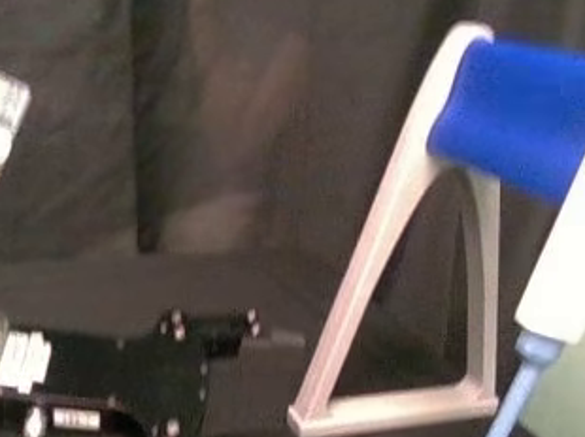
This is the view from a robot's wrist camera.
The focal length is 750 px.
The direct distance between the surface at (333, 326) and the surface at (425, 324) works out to 45.5 centimeters.
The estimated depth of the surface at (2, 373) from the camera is 32.0 centimeters.
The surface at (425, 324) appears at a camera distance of 93.3 centimeters.
